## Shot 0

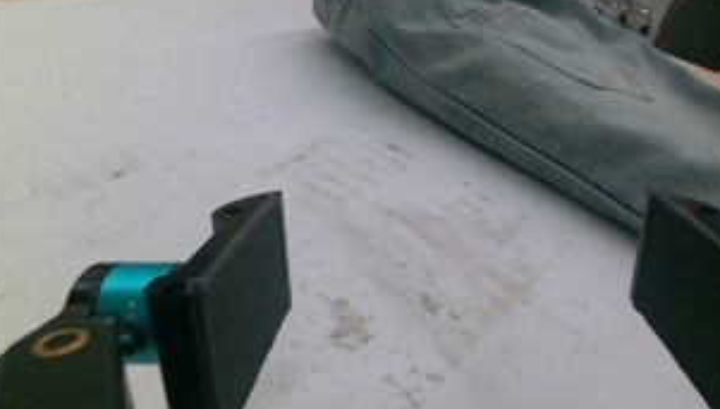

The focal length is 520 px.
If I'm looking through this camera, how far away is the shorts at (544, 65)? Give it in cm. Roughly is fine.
27 cm.
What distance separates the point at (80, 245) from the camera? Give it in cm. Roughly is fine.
Estimated at 19 cm.
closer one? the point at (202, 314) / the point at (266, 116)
The point at (202, 314), it seems.
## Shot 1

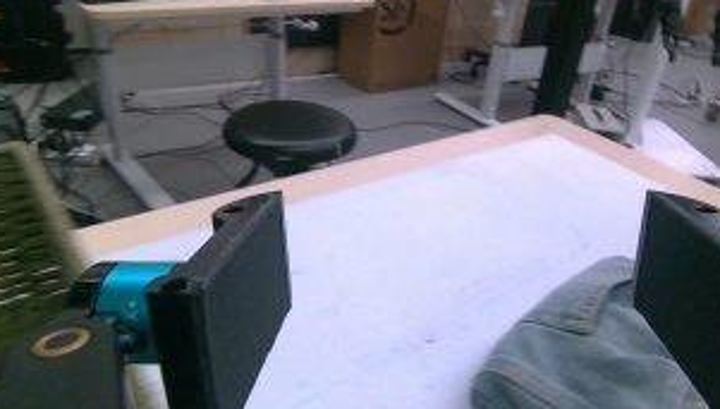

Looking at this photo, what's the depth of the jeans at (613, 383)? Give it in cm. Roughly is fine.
27 cm from the camera.
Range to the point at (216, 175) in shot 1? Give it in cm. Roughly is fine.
Roughly 193 cm from the viewpoint.
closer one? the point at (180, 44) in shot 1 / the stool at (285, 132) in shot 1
That would be the stool at (285, 132) in shot 1.
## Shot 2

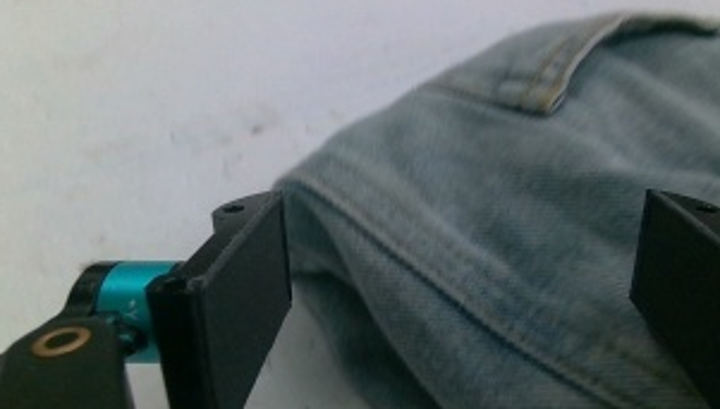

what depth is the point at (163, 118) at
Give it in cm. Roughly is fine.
The camera is 20 cm from the point at (163, 118).
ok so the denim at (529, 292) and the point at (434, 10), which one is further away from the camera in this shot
the point at (434, 10)
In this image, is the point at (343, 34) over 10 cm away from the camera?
Yep
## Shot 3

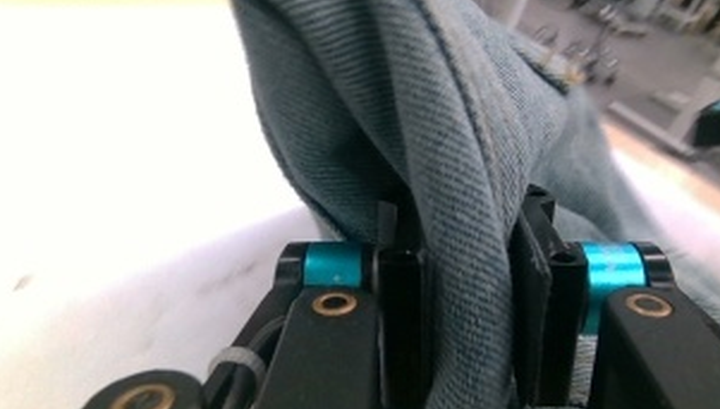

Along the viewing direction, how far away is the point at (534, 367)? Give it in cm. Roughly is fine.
8 cm, roughly.
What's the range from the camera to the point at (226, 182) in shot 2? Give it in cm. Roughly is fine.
18 cm.
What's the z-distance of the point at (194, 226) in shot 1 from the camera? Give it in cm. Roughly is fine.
The point at (194, 226) in shot 1 sits about 48 cm away.
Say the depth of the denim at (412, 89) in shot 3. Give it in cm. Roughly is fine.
I'd say 8 cm.
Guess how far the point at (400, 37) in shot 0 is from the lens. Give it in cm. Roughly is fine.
I'd say 29 cm.
